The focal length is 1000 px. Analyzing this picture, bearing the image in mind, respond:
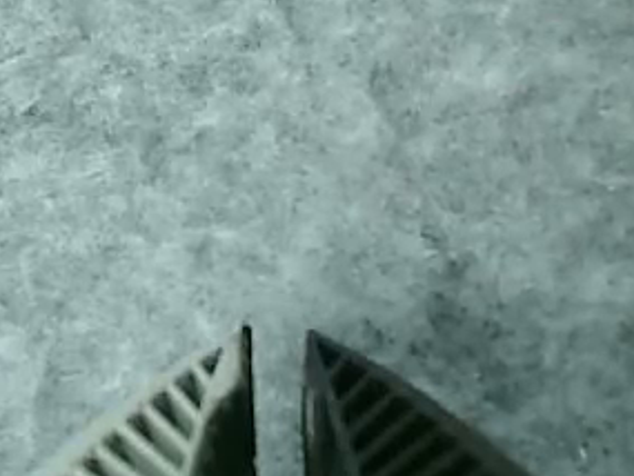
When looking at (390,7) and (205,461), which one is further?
(390,7)

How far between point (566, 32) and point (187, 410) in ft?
0.279

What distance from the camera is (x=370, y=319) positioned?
0.153 m

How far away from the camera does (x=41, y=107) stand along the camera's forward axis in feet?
0.540

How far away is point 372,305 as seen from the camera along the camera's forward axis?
153 millimetres

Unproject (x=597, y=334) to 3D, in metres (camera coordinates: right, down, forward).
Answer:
(0.042, 0.014, 0.148)

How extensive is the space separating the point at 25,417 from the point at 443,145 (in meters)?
0.077

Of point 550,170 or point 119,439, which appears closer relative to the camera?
point 119,439

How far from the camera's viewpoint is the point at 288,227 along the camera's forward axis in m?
0.157

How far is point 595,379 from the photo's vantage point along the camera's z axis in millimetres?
147

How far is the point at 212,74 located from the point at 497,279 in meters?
0.056

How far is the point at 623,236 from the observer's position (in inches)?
5.86

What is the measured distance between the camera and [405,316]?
0.152 metres

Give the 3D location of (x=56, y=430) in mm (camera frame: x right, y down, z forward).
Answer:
(-40, 30, 157)

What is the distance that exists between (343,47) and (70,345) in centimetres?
6.4

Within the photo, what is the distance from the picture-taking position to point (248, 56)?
161 millimetres

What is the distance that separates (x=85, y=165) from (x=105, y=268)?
17mm

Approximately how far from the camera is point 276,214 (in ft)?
0.515

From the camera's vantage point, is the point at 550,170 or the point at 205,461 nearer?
the point at 205,461

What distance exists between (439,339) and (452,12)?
51 mm

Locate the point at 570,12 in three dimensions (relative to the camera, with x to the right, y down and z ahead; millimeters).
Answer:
(39, -35, 155)
